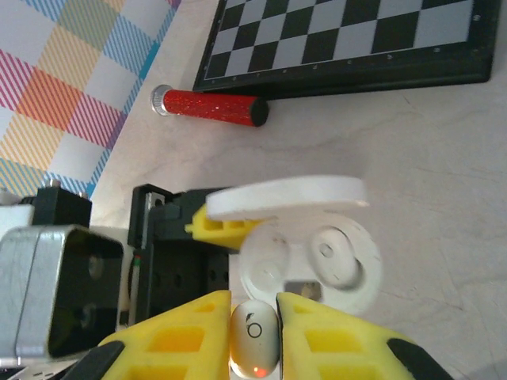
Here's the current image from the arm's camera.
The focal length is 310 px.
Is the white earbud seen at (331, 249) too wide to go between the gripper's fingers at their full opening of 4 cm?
nope
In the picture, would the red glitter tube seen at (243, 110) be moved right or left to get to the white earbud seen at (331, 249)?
right
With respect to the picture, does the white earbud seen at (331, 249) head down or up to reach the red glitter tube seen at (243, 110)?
up
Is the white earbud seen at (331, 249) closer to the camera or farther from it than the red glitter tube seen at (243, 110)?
closer
